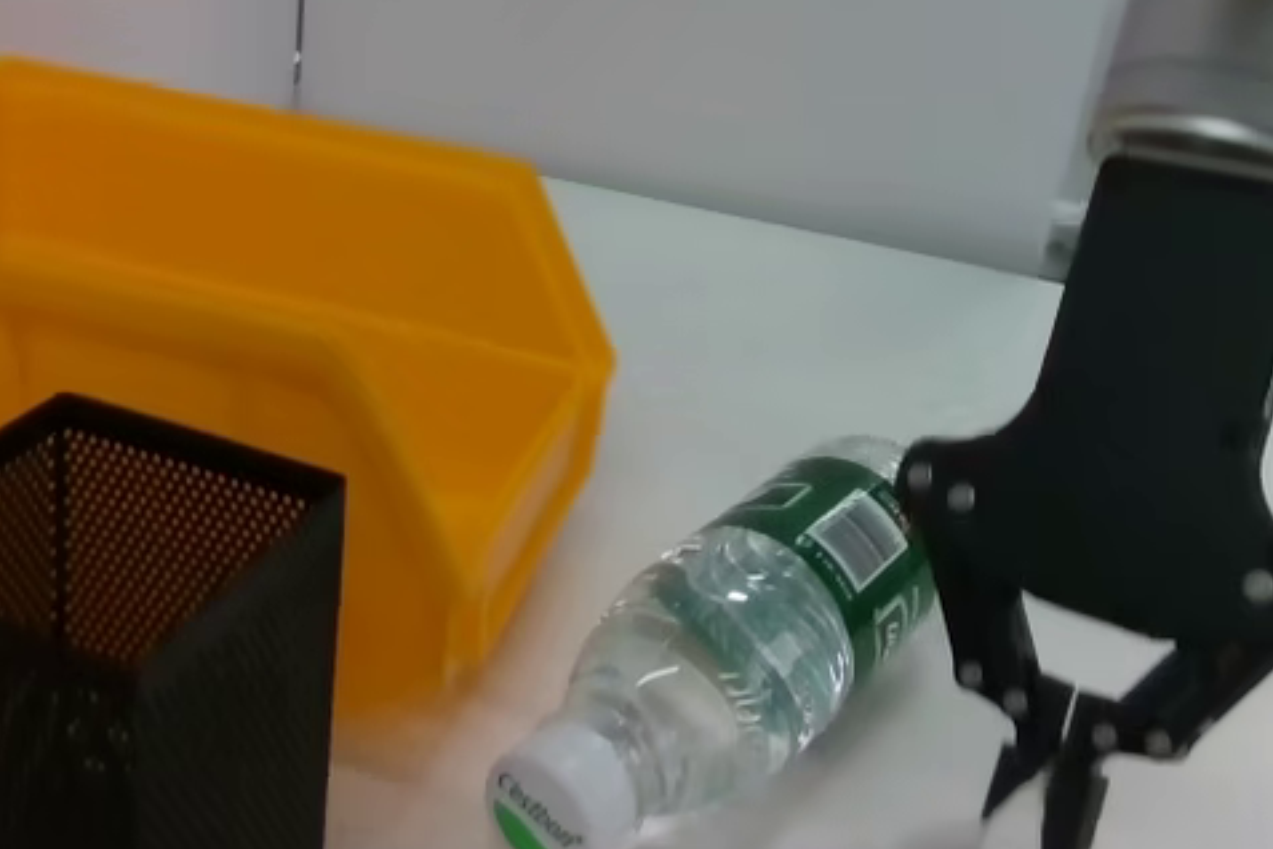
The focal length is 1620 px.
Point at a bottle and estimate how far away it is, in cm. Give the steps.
Pixel: (735, 650)
Edges: (644, 572), (795, 756)
Span in the image = sqrt((795 - 644)^2 + (756 - 572)^2) = 238 px
Physical span: about 5.8 cm
Depth = focal length * physical span / span in the image = 1620 * 5.8 / 238 = 39.5 cm
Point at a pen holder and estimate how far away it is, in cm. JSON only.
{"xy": [68, 650], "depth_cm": 27.4}
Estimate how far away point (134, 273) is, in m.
0.523
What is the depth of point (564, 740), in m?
0.358
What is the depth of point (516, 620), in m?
0.479
